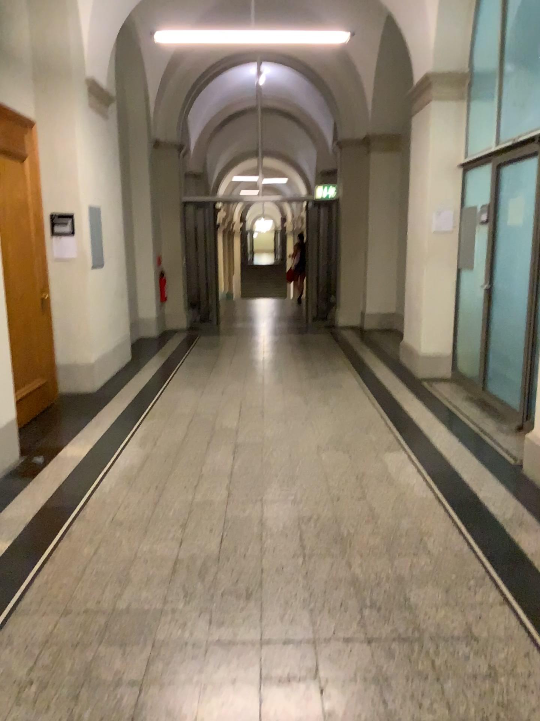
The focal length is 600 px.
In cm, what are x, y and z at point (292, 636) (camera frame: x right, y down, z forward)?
(9, 107, 225)

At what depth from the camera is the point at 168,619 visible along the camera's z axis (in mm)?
2359

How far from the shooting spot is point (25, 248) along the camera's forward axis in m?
4.80

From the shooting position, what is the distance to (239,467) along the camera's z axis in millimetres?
3943

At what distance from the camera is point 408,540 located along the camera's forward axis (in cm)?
297

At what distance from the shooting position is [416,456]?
4.10 m

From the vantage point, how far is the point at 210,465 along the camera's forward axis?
3.99m

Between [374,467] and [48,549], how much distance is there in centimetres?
204

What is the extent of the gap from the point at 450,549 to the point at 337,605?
742 mm

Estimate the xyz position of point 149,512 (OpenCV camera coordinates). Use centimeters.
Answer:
(-66, 88, 329)

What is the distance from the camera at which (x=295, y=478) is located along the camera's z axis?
3746 mm

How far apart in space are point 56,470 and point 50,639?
1.76m

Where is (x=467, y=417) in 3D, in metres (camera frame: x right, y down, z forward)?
(1.65, 0.53, 4.99)

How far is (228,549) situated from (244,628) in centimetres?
61

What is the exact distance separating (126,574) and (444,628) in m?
1.37

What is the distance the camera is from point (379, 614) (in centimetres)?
238

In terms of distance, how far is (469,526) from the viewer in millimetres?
3092
